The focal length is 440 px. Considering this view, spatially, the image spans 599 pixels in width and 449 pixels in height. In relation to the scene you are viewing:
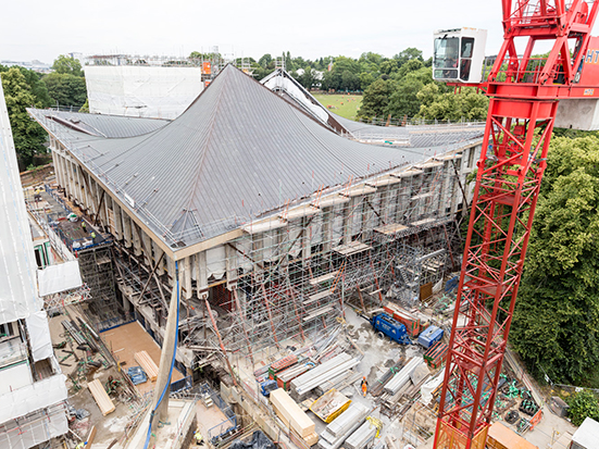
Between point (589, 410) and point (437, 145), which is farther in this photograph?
point (437, 145)

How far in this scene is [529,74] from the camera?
12.5 meters

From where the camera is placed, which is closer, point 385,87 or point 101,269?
point 101,269

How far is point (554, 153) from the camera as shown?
22490mm

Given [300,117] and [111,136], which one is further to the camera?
[111,136]

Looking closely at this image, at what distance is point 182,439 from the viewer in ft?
51.0

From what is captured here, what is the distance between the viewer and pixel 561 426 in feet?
58.1

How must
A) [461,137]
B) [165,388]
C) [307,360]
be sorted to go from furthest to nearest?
[461,137] → [307,360] → [165,388]

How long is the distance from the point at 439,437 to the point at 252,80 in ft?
67.6

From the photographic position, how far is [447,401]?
17.9m

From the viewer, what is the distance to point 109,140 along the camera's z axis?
30131 millimetres

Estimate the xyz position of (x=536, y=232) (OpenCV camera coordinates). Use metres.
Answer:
(10.74, 0.34, 20.18)

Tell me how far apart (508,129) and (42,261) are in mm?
20535

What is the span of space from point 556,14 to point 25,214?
55.4ft

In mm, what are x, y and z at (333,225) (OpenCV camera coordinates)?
(1687, 54, 22042)

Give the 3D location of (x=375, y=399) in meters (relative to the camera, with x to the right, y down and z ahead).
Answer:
(3.11, 7.16, 18.00)

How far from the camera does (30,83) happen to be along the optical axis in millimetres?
57982

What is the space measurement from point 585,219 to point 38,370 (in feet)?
75.2

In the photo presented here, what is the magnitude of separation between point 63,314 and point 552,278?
82.5 feet

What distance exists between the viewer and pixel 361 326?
22.7 m

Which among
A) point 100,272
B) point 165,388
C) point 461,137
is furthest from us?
point 461,137

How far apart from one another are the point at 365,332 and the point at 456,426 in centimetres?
736

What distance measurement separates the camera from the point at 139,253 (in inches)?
835
